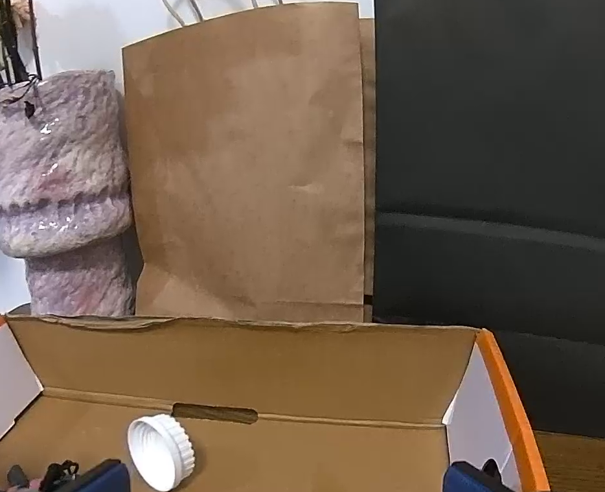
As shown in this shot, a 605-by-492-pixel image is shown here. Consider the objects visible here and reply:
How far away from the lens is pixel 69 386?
1.032ft

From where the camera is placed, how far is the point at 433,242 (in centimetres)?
26.9

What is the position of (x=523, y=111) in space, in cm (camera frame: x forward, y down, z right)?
(23.6, -7.8, 11.8)

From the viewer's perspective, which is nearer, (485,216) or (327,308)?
(485,216)

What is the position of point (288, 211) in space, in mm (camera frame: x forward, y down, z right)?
(336, -24, -10)

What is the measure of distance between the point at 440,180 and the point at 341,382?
130 millimetres

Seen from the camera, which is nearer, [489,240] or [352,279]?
[489,240]

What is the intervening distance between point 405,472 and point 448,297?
103mm

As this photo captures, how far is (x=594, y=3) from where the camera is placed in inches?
8.08

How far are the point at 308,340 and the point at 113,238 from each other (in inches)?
9.11

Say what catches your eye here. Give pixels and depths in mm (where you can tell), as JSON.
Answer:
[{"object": "white screw cap", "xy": [162, 454], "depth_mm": 224}, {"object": "purple vase", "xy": [61, 188], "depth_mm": 349}, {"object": "grey plug", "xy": [28, 486]}, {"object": "brown paper bag", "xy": [249, 162], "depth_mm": 341}, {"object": "black bag", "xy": [566, 168], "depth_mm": 234}]

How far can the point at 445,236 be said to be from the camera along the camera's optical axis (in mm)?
265

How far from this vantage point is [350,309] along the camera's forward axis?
337 mm

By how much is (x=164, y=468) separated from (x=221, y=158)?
21.9cm

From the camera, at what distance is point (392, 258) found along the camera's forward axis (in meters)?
0.278

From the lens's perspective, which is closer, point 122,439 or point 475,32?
point 475,32

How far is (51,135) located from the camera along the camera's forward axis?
33.8 centimetres

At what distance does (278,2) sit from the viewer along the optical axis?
36.7cm
